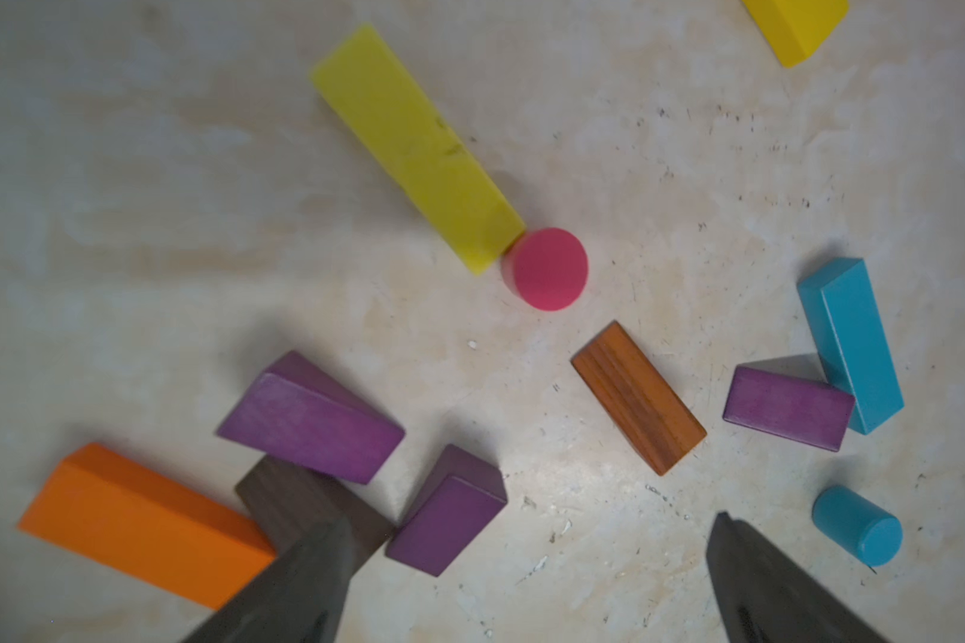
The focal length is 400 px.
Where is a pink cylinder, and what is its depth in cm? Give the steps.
Position in the image: (550, 269)
Edges: (519, 239), (579, 296)
Span in the image = sqrt((579 - 519)^2 + (296 - 239)^2) = 83 px
Real span: about 3.1 cm
Distance = focal length * real span / span in the image = 400 * 3.1 / 83 = 14.9 cm
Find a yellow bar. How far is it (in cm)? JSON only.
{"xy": [416, 146], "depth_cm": 14.5}
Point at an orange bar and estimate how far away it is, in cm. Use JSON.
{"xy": [142, 525], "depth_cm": 15.2}
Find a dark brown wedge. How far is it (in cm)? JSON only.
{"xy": [304, 500], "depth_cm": 16.6}
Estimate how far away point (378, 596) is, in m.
0.189
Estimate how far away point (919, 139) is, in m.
0.216
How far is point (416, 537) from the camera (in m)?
0.177
